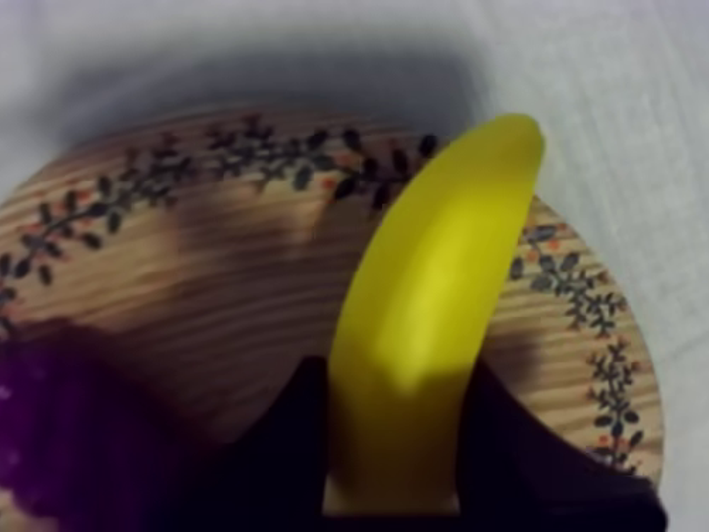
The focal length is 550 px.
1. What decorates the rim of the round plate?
A band of dark leafy sprigs with small reddish-orange accents runs around the rim.
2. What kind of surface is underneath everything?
A white cloth-like surface.
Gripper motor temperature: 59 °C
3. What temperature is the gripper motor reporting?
The gripper motor is reporting 59 °C.
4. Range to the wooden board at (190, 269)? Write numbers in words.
Eighteen centimetres.
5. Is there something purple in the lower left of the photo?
Yes, there is.
